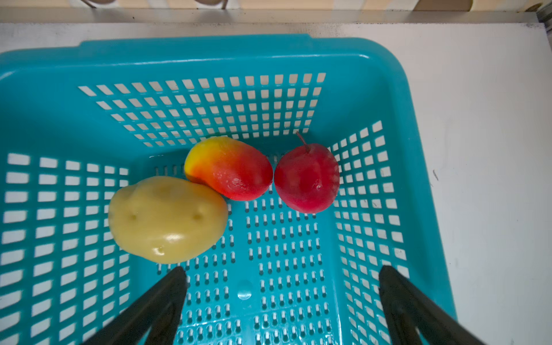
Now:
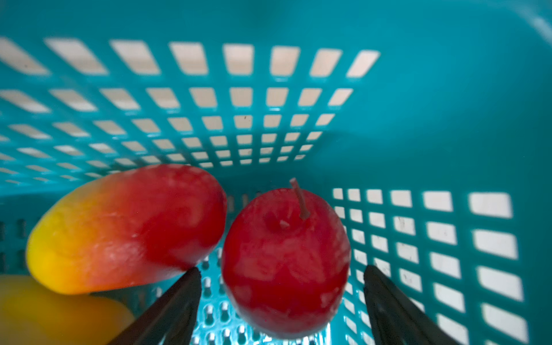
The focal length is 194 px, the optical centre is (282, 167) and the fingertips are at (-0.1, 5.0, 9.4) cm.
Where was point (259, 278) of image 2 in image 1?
[293, 180]
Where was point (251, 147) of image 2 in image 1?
[279, 121]
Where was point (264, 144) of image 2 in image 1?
[286, 119]
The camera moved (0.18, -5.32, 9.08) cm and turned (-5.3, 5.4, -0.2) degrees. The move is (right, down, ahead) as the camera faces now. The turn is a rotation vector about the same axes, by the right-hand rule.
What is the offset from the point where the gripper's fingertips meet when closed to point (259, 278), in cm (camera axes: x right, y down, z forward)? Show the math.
Match in image 1: (293, 180)
Lens distortion: small
Corrected for the turn = (293, 180) rotated by (5.3, -5.4, 0.2) degrees = (275, 162)
Parallax in y = 162 - 278 = -116 px
Pixels from centre = 162 - 167 = -5 px
Depth = (focal length * move down - pixels from centre * move ahead) / parallax = (194 * (-5.32) - (-5) * 9.08) / (-116) = (-1032.08 - (-45.4)) / (-116) = -986.68 / (-116) = 8.5 cm
Right of the camera: about -1.0 cm
Down from the camera: about 4.5 cm
From the fingertips = (right, down, depth) - fingertips = (-1.0, 4.5, 8.5) - (-0.1, 5.0, 9.4) = (-0.9, -0.5, -0.9) cm
Would closing now pinch that exact spot? yes
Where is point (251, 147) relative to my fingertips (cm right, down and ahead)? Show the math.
Match in image 1: (279, 121)
Lens distortion: small, but non-square pixels can throw off triangulation
Depth: about 9.4 cm
Right of the camera = (x - centre x) * depth / focal length = (251 - 282) * 9.4 / 194 = -1.5 cm
Down from the camera = (y - centre y) * depth / focal length = (147 - 167) * 9.4 / 194 = -1.0 cm
From the fingertips = (right, down, depth) - fingertips = (-1.5, -1.0, 9.4) - (-0.1, 5.0, 9.4) = (-1.4, -6.0, 0.0) cm
Would closing now pinch that exact spot? no
